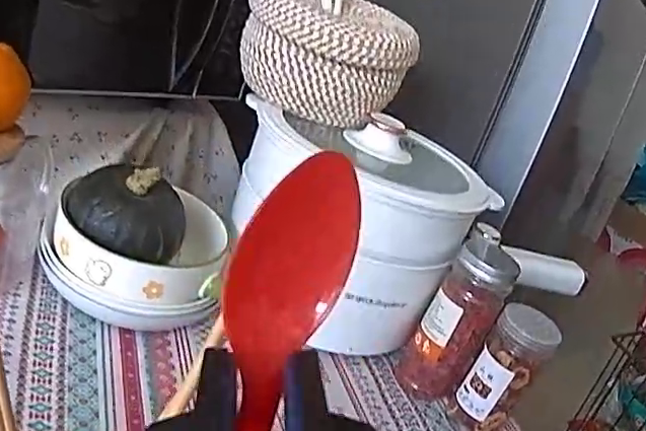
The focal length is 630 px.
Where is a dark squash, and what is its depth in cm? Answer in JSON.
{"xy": [131, 211], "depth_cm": 47.8}
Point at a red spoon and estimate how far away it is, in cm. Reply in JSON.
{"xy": [294, 253], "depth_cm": 14.8}
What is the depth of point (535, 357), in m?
0.470
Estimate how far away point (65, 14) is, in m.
0.563
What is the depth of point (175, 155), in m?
0.794
